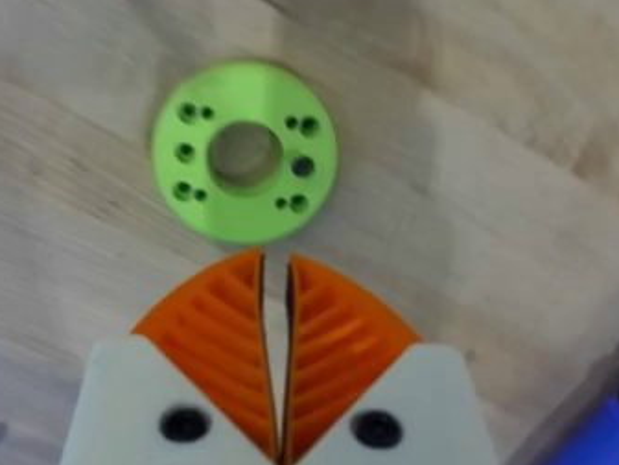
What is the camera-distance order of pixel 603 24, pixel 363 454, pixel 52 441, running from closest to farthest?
pixel 363 454
pixel 603 24
pixel 52 441

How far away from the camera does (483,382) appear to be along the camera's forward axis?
413mm

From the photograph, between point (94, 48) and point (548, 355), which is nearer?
point (94, 48)

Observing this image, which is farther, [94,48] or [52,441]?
[52,441]

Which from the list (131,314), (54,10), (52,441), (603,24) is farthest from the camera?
(52,441)

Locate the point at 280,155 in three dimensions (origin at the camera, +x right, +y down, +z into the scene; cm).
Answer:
(-1.4, -3.8, 33.2)

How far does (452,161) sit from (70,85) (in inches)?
7.74

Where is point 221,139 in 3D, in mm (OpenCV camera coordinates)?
(-44, -46, 335)

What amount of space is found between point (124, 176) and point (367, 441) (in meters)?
0.260

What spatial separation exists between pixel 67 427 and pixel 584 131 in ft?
1.109

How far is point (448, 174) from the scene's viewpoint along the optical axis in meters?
0.360

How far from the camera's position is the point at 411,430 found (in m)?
0.117

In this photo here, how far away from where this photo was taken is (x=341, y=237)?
368 millimetres

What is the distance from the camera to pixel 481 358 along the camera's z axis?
0.406 metres

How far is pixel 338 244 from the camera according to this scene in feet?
1.211

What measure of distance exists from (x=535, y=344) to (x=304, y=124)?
195 mm

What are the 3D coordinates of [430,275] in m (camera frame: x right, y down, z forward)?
(0.067, 0.024, 0.382)

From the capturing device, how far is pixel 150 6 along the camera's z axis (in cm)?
31.3

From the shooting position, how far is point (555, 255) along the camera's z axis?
38.5 centimetres

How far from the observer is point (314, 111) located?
12.63 inches

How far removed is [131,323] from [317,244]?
115mm

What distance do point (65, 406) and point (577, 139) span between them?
0.325 metres

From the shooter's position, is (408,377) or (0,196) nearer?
(408,377)
